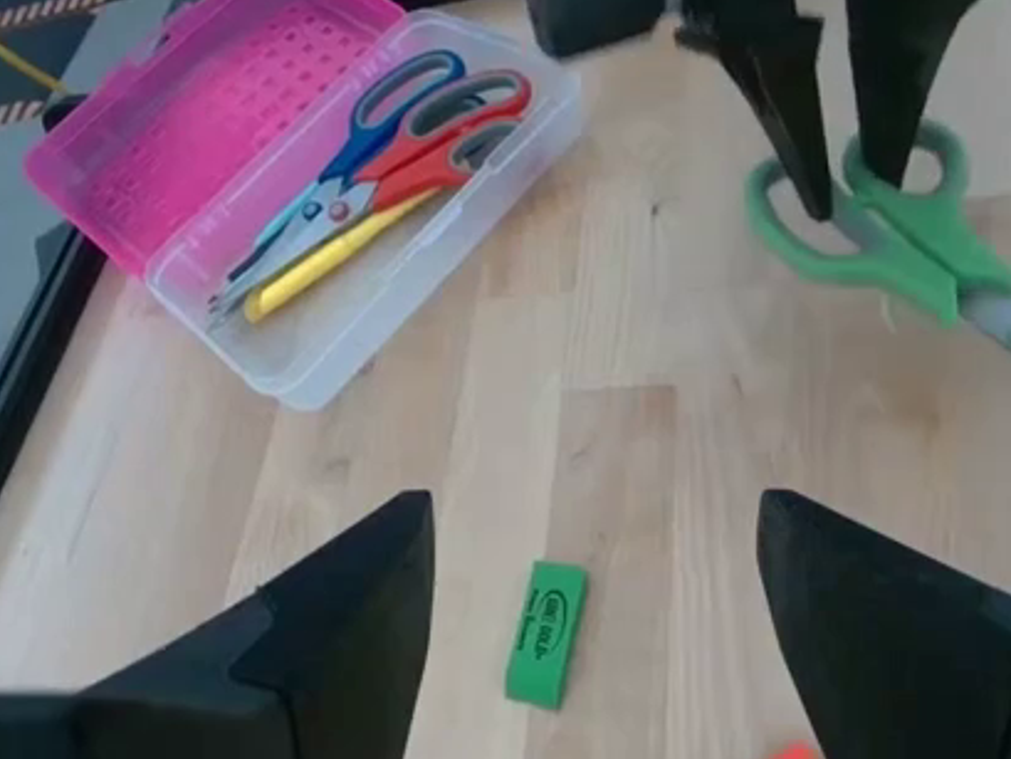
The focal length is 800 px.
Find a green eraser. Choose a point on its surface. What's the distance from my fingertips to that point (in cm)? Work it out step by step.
Where the fingertips would meet: pixel (602, 530), depth ≈ 11.0 cm
Green eraser: pixel (547, 636), depth ≈ 28.1 cm
Ahead = object depth − fingertip depth = 28.1 − 11.0 = 17.1 cm
Right of the fingertips ≈ -0.3 cm
Down from the fingertips ≈ 6.7 cm
Straight-line distance = √(ahead² + right² + down²) = √(17.1² + (-0.3)² + 6.7²) = 18.4 cm
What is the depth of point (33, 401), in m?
0.43
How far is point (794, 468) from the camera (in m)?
0.29
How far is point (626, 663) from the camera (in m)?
0.27
